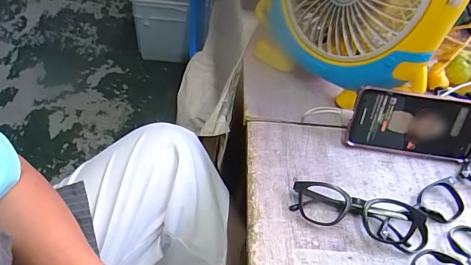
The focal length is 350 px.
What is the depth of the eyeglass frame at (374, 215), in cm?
38.4
